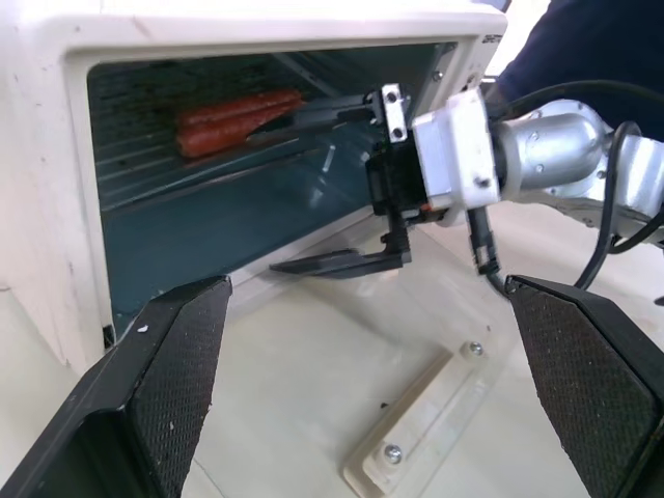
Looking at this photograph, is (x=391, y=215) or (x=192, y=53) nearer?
(x=192, y=53)

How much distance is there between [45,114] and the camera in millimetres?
114

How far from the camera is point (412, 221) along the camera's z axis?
0.257 metres

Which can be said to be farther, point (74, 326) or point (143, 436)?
point (74, 326)

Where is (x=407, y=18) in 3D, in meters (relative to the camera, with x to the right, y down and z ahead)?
(0.036, -0.112, 0.195)

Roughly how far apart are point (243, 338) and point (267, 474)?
0.082m

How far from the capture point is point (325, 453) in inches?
8.81

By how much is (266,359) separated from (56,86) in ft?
0.610

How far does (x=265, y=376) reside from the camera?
0.811 feet

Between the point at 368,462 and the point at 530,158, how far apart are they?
19.3 centimetres

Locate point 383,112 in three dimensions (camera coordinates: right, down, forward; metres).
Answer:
(0.029, -0.078, 0.228)

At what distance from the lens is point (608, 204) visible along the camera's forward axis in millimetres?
234

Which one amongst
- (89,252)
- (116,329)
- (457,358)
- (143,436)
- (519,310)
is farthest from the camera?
(457,358)

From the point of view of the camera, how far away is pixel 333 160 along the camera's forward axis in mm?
365

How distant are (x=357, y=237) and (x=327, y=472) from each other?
19.0cm

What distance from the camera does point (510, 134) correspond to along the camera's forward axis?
228mm

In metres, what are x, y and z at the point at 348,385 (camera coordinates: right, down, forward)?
(0.010, 0.085, 0.258)

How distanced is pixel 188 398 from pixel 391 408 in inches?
7.98

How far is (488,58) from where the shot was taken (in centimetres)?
30.7

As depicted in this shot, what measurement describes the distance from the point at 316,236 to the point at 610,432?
0.257 meters

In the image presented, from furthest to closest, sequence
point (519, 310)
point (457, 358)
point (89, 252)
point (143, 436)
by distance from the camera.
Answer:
point (457, 358), point (89, 252), point (519, 310), point (143, 436)

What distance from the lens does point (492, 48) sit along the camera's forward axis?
29.8 centimetres

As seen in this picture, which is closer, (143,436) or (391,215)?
(143,436)
